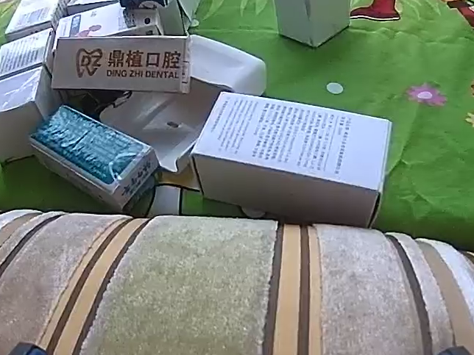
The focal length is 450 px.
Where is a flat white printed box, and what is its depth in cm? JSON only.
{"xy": [288, 153], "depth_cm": 19.0}
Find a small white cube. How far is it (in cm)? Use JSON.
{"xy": [310, 1], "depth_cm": 24.9}
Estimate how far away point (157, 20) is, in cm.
25.5
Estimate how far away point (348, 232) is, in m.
0.173
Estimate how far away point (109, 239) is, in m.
0.163
